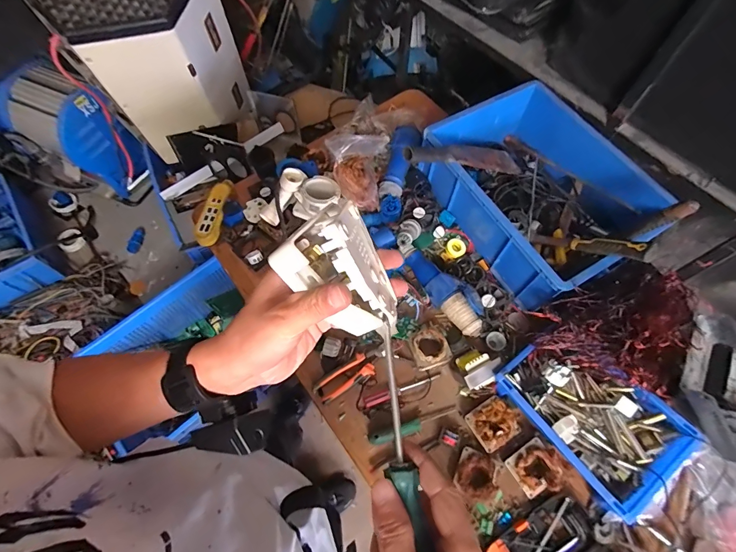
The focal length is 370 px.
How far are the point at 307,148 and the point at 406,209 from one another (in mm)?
370

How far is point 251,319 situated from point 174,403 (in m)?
0.093

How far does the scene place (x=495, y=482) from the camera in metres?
0.695

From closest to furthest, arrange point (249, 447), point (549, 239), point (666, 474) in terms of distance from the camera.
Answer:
1. point (249, 447)
2. point (666, 474)
3. point (549, 239)

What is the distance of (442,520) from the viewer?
214mm

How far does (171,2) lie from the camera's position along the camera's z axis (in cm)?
102.8

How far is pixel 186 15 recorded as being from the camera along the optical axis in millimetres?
1088

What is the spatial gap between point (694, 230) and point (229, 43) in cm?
163.6

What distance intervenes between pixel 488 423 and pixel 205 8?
1.411 meters

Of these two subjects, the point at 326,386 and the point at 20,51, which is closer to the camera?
the point at 326,386

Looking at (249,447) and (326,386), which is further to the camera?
(326,386)

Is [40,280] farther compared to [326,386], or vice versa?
[40,280]

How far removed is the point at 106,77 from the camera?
1.140m

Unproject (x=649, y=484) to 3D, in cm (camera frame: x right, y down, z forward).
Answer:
(50.0, 37.0, 66.1)

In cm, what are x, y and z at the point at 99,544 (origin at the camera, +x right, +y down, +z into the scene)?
(-17.1, 17.2, 23.8)

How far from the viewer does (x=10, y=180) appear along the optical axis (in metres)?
1.791

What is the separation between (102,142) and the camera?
1.509 m

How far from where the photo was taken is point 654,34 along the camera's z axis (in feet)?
2.519

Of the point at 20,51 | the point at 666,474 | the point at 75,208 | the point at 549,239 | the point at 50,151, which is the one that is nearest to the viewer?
the point at 666,474

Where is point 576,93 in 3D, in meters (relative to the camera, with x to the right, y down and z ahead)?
(0.515, -0.450, 0.920)

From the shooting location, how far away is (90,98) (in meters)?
1.435

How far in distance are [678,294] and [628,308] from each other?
105 mm

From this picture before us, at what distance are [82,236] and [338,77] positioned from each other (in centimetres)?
142.6
